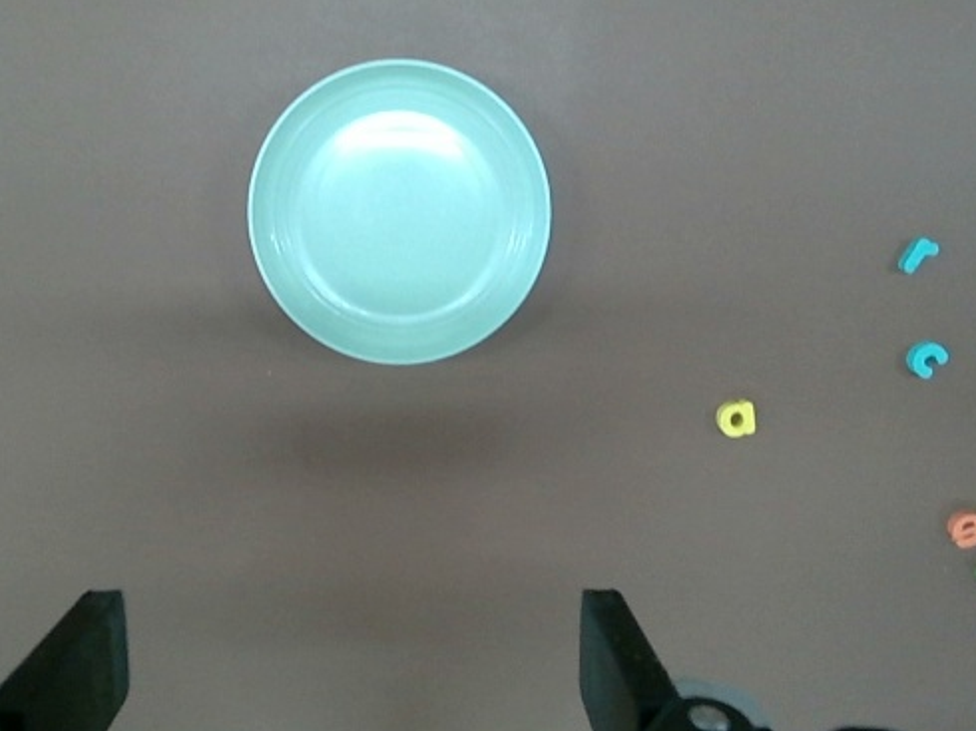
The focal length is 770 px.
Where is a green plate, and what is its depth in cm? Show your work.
Location: (401, 186)
Opposite edges: (399, 60), (399, 363)
Size in the image = 363 − 60 = 303 px
Actual size ≈ 19.7 cm
Distance from the camera = focal length × actual size ÷ size in the image = 770 × 19.7 ÷ 303 = 50.1 cm
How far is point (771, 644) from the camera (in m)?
0.595
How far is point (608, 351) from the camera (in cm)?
54.7
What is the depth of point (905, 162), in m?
0.522
